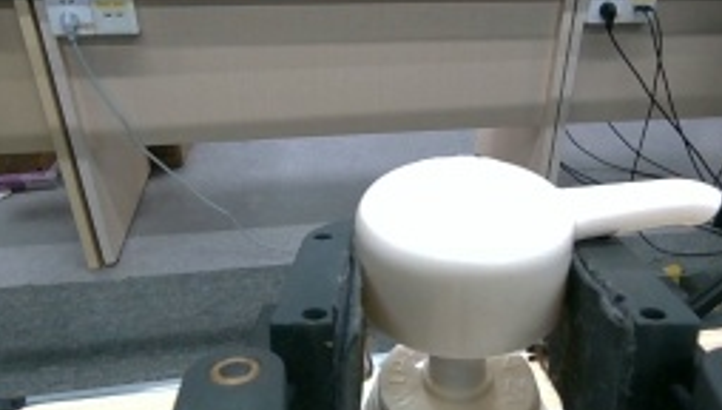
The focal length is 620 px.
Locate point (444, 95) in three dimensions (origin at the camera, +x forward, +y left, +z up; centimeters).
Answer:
(150.8, -20.8, 26.7)

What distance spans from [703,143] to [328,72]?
3.570 feet

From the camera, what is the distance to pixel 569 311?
95 millimetres

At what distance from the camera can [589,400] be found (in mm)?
86

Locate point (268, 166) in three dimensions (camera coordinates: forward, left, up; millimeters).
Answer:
(2086, 302, 126)

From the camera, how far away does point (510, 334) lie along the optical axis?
0.285ft

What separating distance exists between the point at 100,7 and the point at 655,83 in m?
1.302

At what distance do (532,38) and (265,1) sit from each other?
0.627 m

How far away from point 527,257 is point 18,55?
57.48 inches

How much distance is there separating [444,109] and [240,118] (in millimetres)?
493

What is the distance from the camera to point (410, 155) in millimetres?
2156

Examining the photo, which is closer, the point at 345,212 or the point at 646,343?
the point at 646,343

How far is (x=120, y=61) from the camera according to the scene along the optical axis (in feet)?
4.466

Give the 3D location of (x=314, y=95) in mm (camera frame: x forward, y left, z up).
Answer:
(1460, 106, 254)

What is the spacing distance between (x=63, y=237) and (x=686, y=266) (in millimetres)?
1636

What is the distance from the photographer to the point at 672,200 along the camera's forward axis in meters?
0.096

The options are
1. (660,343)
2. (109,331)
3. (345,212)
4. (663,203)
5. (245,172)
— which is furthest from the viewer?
(245,172)

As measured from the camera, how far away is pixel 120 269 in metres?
1.577

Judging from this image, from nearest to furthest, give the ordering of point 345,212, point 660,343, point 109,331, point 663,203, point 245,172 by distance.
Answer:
point 660,343, point 663,203, point 109,331, point 345,212, point 245,172

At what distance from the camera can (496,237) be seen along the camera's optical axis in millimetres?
85

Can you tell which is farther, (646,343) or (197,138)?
(197,138)

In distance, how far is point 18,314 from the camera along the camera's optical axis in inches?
56.31

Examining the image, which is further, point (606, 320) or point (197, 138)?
point (197, 138)
